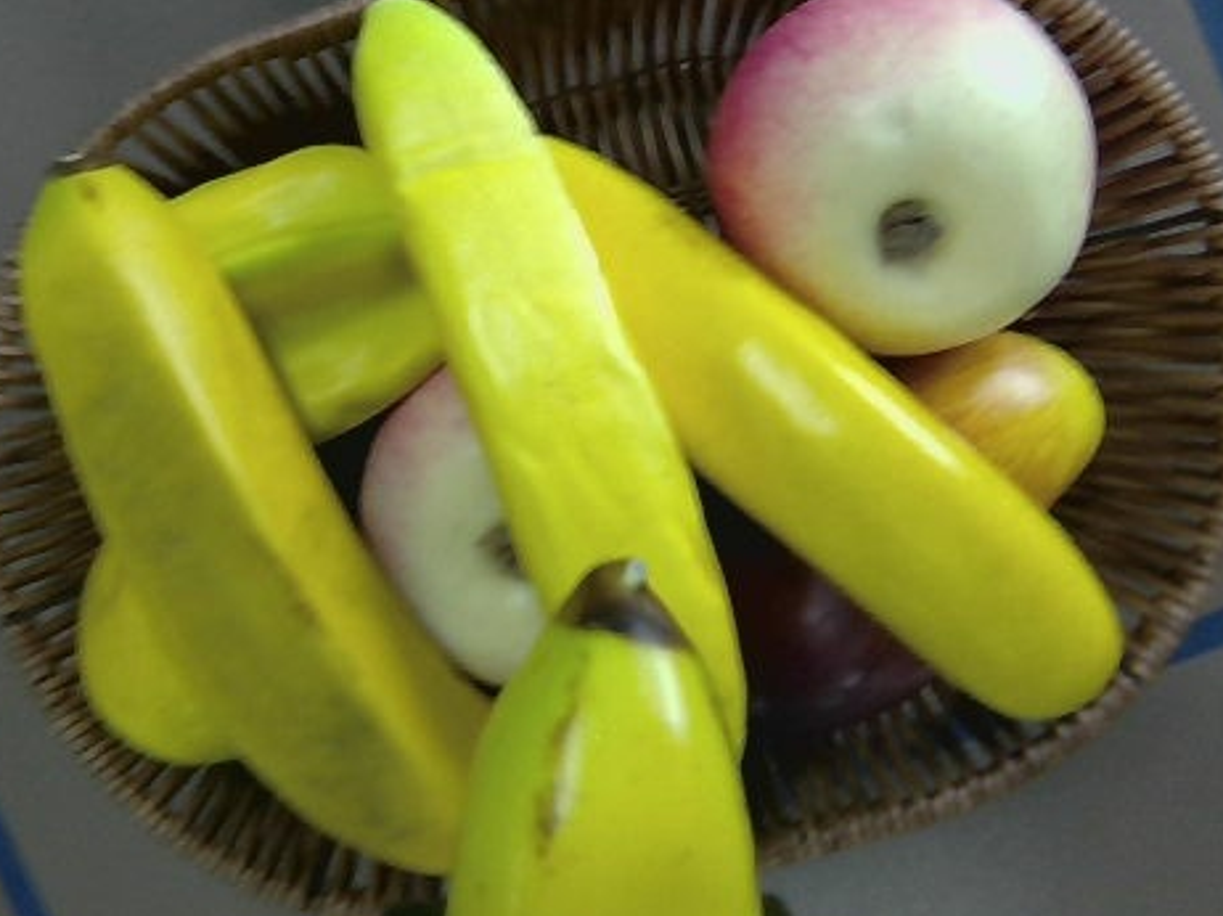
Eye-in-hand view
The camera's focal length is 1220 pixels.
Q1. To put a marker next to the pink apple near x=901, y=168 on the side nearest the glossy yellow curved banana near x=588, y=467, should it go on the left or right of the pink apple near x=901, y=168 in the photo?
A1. Left

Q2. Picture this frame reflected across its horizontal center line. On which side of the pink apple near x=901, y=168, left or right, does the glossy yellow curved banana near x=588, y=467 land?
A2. Left

